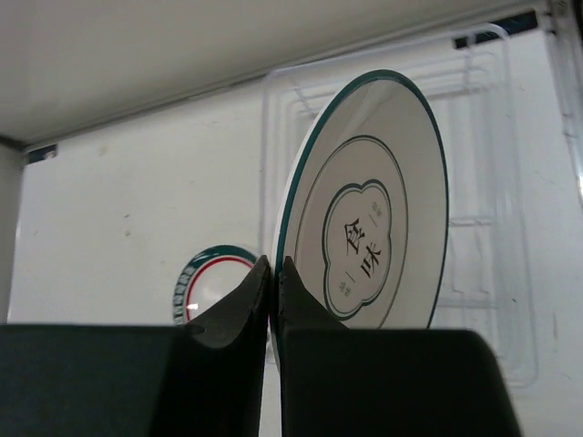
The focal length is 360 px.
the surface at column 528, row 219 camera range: 46 centimetres.
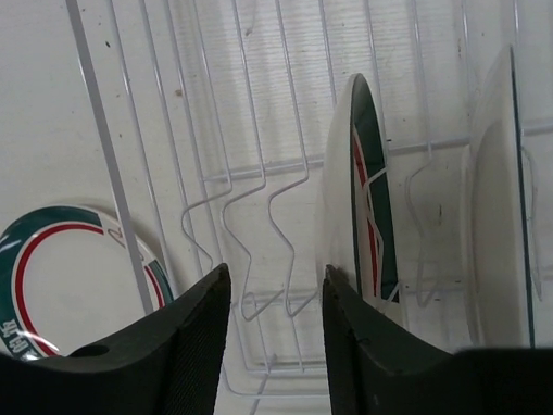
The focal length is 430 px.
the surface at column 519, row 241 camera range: 15 centimetres.
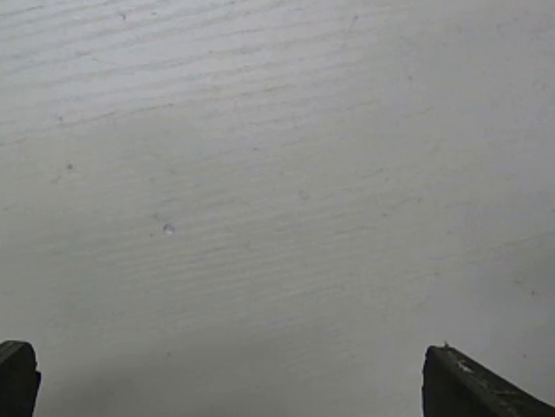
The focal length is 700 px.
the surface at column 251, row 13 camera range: 26 centimetres.
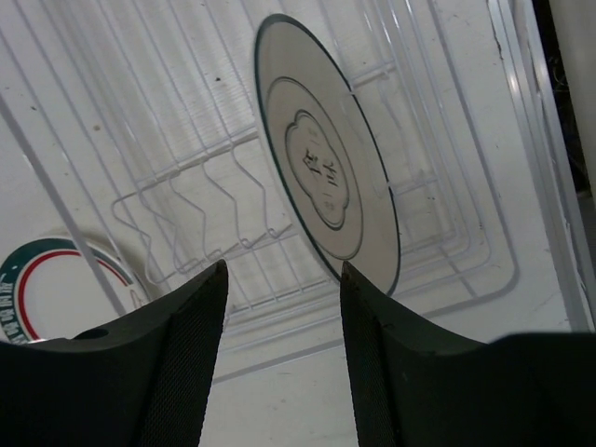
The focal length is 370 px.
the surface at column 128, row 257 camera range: 42 centimetres.
